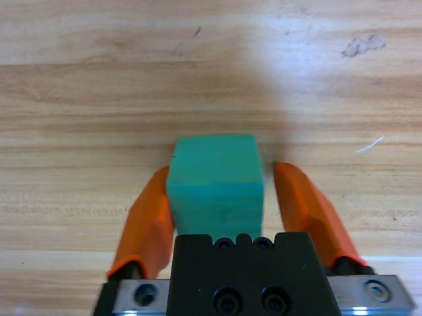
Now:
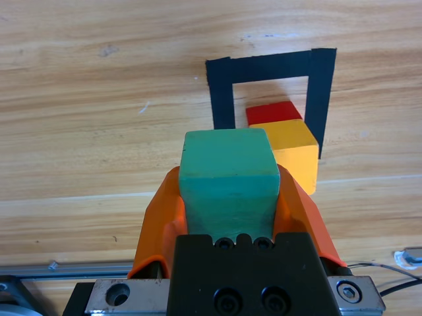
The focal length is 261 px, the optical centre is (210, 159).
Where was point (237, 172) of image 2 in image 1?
moved
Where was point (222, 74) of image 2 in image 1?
out of view
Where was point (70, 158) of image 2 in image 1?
hidden
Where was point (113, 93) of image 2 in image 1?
[331, 118]
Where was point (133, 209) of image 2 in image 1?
hidden
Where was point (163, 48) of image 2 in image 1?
out of view
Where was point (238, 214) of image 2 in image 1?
moved
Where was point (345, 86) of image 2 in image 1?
out of view
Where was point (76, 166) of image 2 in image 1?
hidden
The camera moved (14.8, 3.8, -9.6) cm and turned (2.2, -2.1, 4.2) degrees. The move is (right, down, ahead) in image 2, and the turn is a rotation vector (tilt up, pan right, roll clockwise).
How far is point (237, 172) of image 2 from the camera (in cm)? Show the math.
Match in image 1: it moved, so can't triangulate
Depth by eye ≈ 10.5 cm
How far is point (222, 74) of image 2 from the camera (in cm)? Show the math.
Match in image 1: out of view, so can't triangulate
Depth by eye ≈ 21.3 cm
